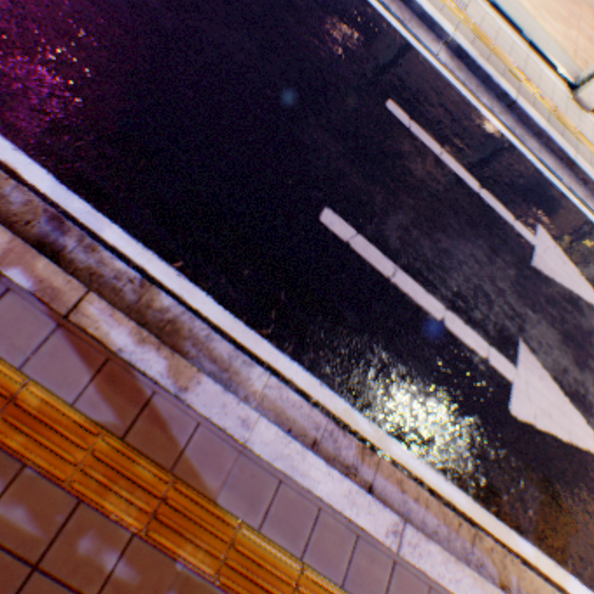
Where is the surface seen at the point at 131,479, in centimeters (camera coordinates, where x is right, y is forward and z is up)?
(-90, 351, -98)

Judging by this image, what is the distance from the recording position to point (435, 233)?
6038 millimetres

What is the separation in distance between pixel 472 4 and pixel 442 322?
19.2ft

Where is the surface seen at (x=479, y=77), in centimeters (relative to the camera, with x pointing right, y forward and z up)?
(276, 776, 330)

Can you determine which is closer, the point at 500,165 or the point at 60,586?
the point at 60,586

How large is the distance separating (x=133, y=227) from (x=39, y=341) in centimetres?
109

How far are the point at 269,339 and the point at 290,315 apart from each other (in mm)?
296

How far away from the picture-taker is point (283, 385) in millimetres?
4440

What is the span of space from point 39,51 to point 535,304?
5.73 meters

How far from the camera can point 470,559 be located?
4.83 meters

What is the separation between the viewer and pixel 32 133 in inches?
158

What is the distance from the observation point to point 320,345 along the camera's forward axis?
475 cm

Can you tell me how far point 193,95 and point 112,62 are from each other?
70cm

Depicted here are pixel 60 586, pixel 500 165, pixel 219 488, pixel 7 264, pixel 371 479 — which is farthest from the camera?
pixel 500 165

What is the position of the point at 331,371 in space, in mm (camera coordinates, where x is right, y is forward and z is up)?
(301, 4718, -561)

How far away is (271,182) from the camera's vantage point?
198 inches

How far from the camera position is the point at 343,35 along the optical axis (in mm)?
6397

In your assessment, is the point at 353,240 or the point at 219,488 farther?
the point at 353,240

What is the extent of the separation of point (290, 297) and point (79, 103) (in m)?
2.25

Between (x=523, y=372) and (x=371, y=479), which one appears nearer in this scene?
(x=371, y=479)

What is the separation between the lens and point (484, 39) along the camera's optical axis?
8009mm

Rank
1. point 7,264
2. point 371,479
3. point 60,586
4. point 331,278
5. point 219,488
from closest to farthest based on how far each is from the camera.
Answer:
1. point 60,586
2. point 7,264
3. point 219,488
4. point 371,479
5. point 331,278

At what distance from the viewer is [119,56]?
15.1ft
